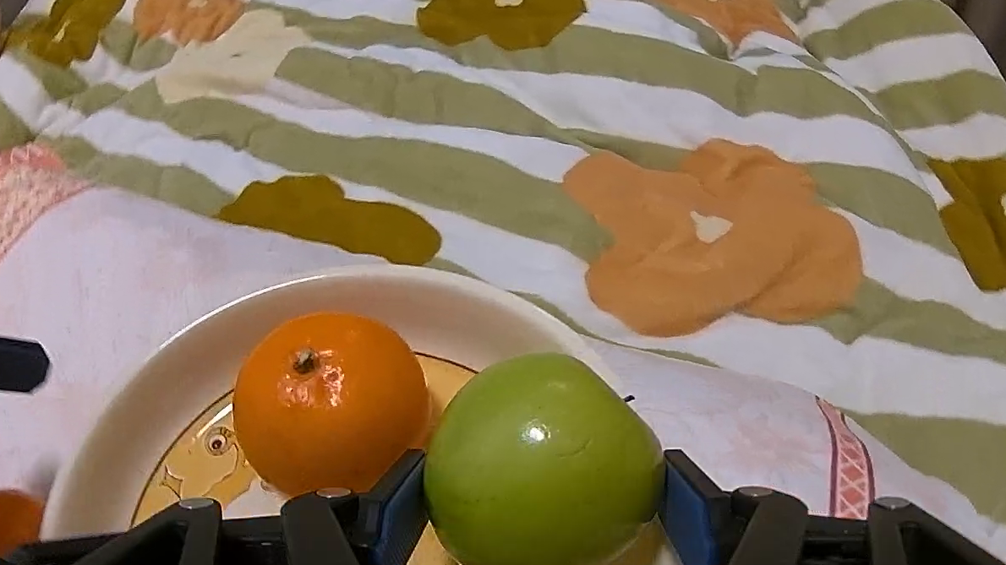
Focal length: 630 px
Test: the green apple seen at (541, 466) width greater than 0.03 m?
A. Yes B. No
A.
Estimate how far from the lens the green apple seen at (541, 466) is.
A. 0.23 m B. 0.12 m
B.
